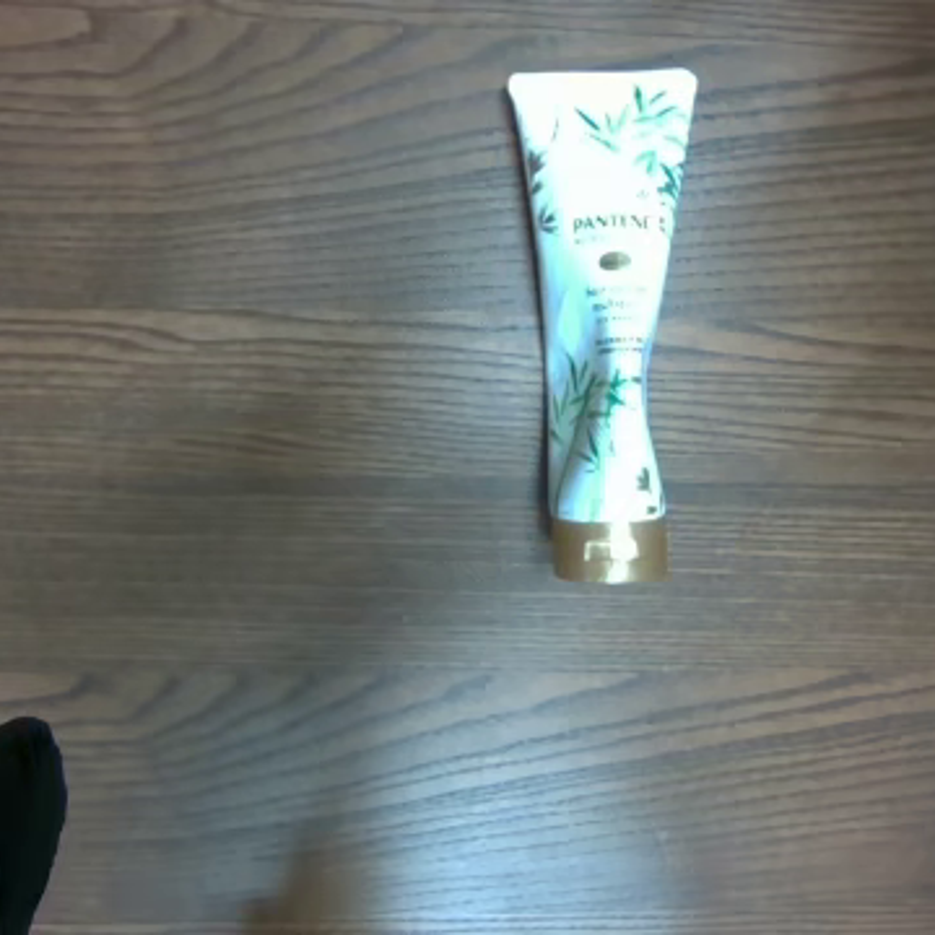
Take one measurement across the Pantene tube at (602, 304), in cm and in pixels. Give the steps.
Physical size ≈ 20.9 cm
Endpoints: (602, 74), (602, 580)
Apparent size = 580 − 74 = 506 px
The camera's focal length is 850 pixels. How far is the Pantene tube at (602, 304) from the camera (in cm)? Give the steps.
Depth = focal length × physical size ÷ apparent size = 850 × 20.9 ÷ 506 = 35.1 cm
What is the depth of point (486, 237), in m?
0.369
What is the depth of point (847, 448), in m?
0.390
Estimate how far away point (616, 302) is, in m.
0.338
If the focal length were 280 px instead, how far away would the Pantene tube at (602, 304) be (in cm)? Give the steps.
Depth = focal length × physical size ÷ apparent size = 280 × 20.9 ÷ 506 = 11.6 cm
